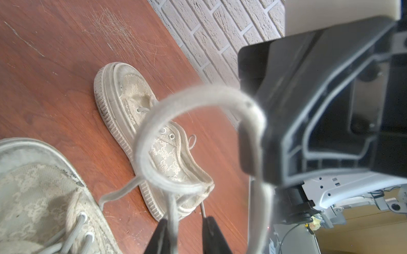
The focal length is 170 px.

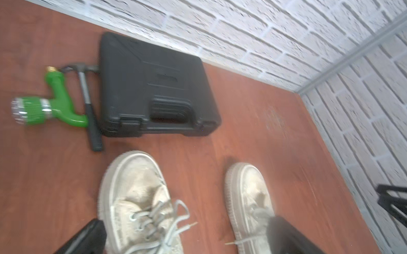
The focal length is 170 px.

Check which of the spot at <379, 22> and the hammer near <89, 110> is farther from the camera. the spot at <379, 22>
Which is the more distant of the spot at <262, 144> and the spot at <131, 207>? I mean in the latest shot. the spot at <262, 144>
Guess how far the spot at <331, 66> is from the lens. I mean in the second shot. around 0.798 m
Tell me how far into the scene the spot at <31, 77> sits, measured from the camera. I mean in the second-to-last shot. around 0.190 m
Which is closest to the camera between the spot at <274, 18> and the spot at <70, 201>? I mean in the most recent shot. the spot at <70, 201>
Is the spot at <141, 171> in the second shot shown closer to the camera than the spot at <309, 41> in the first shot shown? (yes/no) no
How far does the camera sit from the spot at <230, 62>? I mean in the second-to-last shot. around 0.648 m
